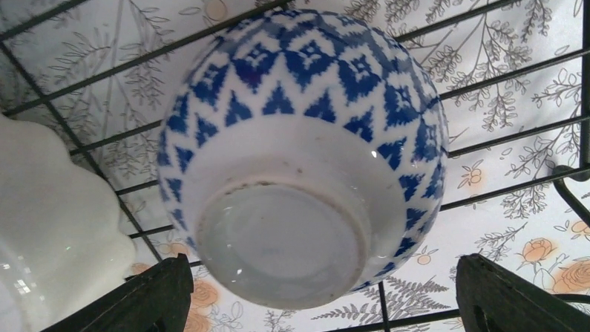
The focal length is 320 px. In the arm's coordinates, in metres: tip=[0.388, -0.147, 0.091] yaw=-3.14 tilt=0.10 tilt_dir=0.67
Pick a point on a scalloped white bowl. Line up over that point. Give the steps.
Scalloped white bowl: pixel (66, 251)
Where the gripper would land: (322, 272)
Offset right in the picture ≈ -0.112 m
Offset up in the picture ≈ -0.024 m (measured in the arm's xy plane; from this camera angle, the point appears above the landing spot)
Picture right, in the arm's axes = (cos(yaw), sin(yaw)) = (cos(-3.14), sin(-3.14)) = (-1.000, -0.002)
Picture up, in the arm's axes = (-sin(yaw), cos(yaw)) = (0.002, -1.000)
Move = offset right × picture right + offset up × picture up = -0.112 × (-1.000, -0.002) + (-0.024) × (0.002, -1.000) = (0.112, 0.024) m
New position = tip + move = (0.388, -0.147) + (0.112, 0.024) = (0.500, -0.123) m
Distance to move = √(0.112² + 0.024²) = 0.115 m
Lined up before moving (within 0.02 m)? 0.115 ≥ 0.02, so no
